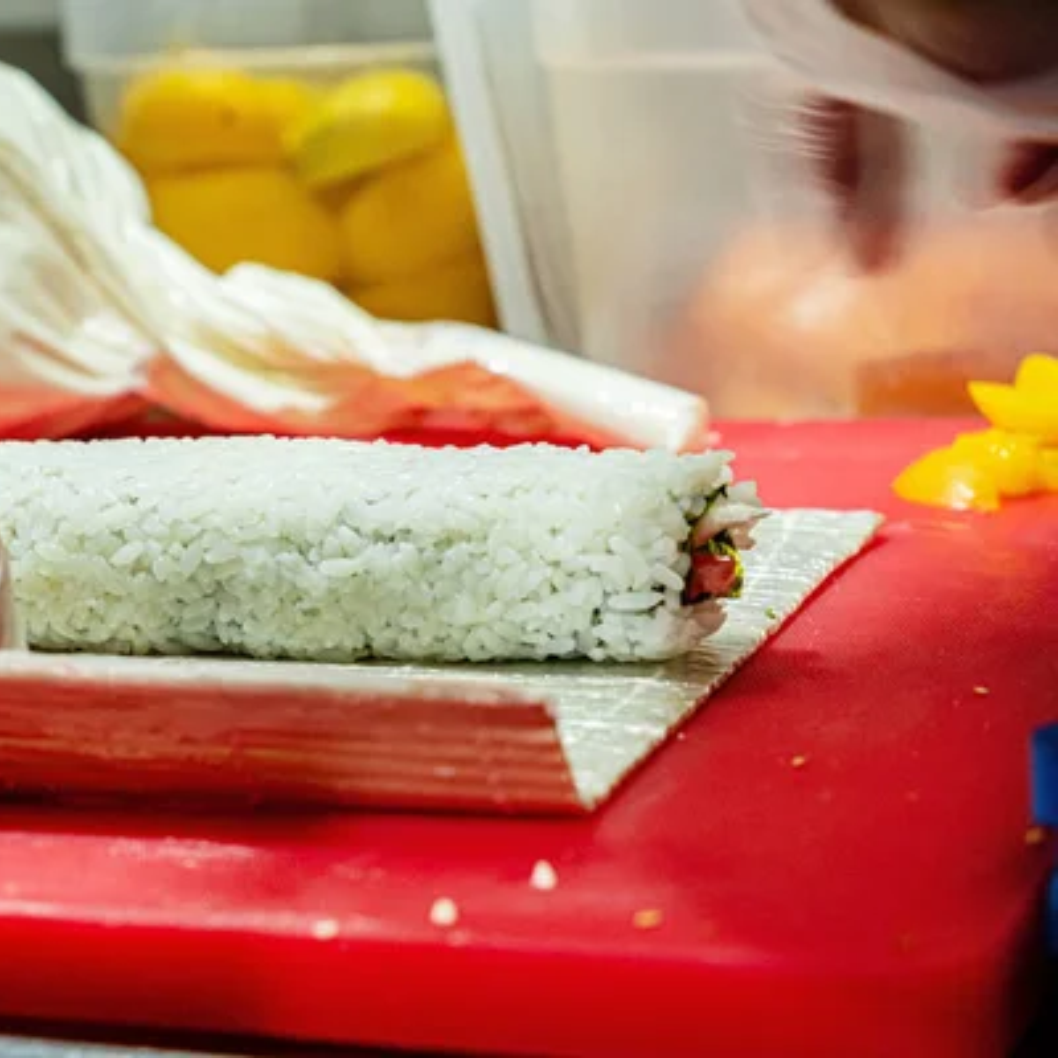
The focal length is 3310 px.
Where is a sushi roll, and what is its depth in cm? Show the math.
Position in the image: (366, 548)
Endpoints: (1, 532), (736, 559)
Apparent span = sqrt((736 - 1)^2 + (559 - 532)^2) = 735 px
Actual span ≈ 16.8 cm
Distance = focal length * actual span / apparent span = 3310 * 16.8 / 735 = 75.7 cm
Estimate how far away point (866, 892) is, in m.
0.632
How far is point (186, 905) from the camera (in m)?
0.641
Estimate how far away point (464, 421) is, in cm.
100.2
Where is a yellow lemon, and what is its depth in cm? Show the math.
Position in the image: (247, 220)
Endpoints: (149, 194), (337, 244)
Apparent span = sqrt((337 - 149)^2 + (244 - 194)^2) = 195 px
Actual span ≈ 6.7 cm
Distance = focal length * actual span / apparent span = 3310 * 6.7 / 195 = 113.7 cm
